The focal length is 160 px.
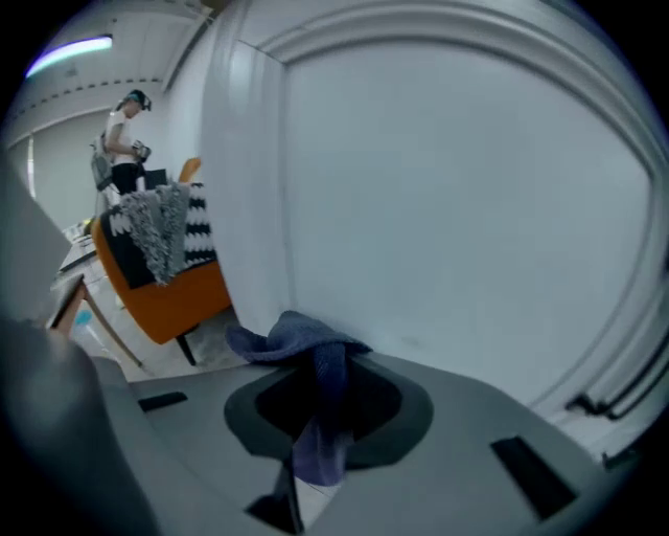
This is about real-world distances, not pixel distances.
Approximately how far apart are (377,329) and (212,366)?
2.201 feet

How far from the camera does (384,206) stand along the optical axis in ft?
0.166

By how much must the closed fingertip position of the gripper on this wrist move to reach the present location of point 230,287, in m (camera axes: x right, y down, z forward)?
(-0.101, -0.037, 0.038)

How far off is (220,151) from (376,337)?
0.152 metres

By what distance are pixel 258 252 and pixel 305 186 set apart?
0.055m

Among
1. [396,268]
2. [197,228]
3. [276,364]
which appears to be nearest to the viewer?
[396,268]

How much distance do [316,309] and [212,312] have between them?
56.2 cm

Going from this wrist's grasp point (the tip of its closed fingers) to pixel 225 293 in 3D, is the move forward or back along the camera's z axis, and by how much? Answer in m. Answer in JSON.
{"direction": "forward", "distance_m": 0.374}

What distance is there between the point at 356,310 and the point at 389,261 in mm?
31

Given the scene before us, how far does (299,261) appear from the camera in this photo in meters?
0.081

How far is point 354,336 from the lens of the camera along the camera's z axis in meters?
0.079

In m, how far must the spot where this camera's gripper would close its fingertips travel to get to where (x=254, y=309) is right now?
0.076

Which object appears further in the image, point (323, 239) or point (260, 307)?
point (260, 307)

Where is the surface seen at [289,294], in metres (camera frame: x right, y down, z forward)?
(-0.030, 0.015, 0.097)

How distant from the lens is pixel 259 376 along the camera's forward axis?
6.7cm

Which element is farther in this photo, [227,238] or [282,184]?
[227,238]

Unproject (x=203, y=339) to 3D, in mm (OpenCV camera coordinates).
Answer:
(-555, 285, 517)

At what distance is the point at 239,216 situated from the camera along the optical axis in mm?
90

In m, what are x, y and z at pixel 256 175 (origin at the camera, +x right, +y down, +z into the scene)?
(-0.042, -0.051, 0.071)

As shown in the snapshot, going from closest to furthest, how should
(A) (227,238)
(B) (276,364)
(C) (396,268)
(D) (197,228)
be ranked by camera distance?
(C) (396,268)
(B) (276,364)
(A) (227,238)
(D) (197,228)

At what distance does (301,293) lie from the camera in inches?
3.56

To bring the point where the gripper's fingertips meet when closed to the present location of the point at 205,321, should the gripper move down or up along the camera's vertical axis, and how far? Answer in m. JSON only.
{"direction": "down", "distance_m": 0.180}

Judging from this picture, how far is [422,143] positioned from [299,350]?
0.351ft

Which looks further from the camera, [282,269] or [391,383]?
[282,269]

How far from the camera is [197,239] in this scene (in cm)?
31.3

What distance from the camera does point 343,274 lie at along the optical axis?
0.070 m

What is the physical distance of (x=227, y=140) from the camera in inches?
2.76
